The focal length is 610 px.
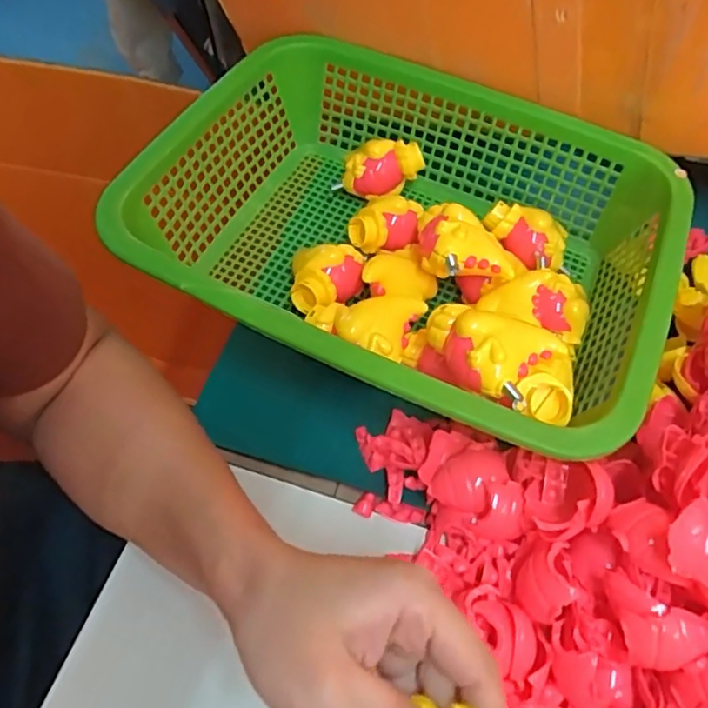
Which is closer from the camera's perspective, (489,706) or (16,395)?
(489,706)

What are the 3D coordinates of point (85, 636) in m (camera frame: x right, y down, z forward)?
(-0.141, 0.147, 0.348)

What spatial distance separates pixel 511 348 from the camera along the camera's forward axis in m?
0.337

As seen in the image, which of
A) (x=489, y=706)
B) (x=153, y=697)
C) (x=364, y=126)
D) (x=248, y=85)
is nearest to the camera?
(x=489, y=706)

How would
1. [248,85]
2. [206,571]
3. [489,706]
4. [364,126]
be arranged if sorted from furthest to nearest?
1. [364,126]
2. [248,85]
3. [206,571]
4. [489,706]

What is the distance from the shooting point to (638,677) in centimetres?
30.6

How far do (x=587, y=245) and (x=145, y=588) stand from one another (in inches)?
15.46

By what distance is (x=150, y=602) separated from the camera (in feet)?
1.163

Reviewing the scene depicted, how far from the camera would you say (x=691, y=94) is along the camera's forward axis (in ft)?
1.269

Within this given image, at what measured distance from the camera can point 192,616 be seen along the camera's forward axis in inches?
13.85

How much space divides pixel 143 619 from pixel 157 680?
3.1 cm

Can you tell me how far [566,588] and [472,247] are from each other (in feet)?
0.664

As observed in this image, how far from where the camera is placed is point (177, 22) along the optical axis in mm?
777

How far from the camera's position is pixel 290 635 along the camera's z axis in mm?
241

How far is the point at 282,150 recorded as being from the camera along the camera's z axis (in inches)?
20.24

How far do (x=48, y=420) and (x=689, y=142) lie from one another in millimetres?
465

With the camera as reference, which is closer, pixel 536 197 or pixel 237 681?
pixel 237 681

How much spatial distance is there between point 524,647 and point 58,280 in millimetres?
303

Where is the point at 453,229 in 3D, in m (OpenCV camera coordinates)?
(0.065, -0.081, 0.384)

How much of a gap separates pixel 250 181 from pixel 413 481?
0.279 m

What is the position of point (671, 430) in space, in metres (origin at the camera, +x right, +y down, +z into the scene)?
(0.179, 0.043, 0.339)

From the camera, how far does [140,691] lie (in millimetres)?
337

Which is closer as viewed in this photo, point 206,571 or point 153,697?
point 206,571
